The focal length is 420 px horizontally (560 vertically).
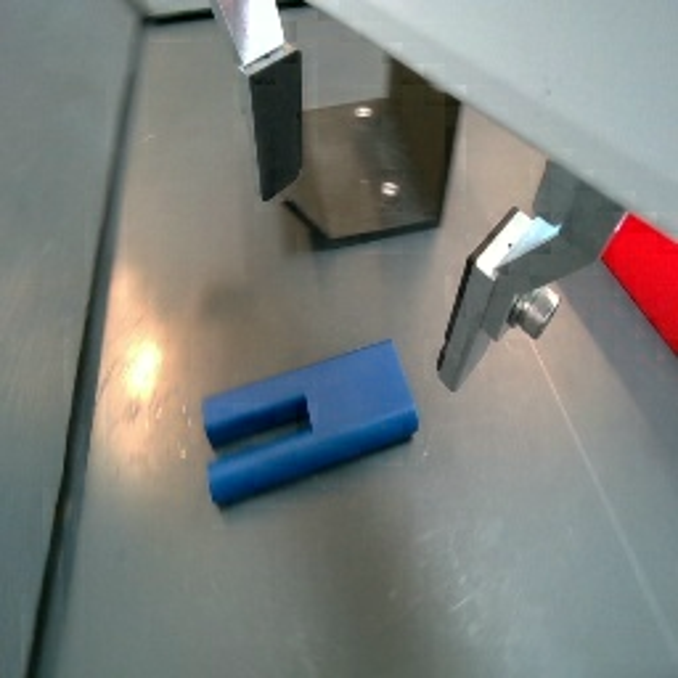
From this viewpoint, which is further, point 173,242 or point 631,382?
point 173,242

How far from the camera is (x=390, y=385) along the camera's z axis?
20.6 cm

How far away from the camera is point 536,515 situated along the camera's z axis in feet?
0.621

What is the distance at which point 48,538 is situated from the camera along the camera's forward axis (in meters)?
0.179

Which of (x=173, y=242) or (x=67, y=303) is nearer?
(x=67, y=303)

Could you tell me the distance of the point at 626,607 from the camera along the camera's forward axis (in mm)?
171

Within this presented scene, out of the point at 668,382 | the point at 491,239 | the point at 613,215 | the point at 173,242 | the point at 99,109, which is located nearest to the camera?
the point at 613,215

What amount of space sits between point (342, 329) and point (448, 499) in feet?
0.299

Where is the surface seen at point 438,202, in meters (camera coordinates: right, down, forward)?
(0.069, -0.068, 0.269)

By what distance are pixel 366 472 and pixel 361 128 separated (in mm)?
212

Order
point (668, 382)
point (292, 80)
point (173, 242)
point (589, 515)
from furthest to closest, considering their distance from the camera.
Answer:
point (173, 242) → point (668, 382) → point (589, 515) → point (292, 80)

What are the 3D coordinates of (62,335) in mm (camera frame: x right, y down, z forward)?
(-146, -3, 223)

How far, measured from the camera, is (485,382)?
0.732 ft

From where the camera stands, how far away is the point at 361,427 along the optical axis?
196 millimetres

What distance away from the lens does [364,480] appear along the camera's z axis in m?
0.199

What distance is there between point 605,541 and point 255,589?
15.5 centimetres

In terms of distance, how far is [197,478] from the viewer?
0.201m

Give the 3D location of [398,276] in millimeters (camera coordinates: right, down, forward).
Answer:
(42, -30, 260)

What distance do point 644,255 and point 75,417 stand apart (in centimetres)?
32.2

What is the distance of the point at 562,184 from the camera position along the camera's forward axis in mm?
87

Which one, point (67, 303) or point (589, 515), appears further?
point (67, 303)

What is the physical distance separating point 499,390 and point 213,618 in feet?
0.531

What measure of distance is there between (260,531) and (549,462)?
0.462 feet
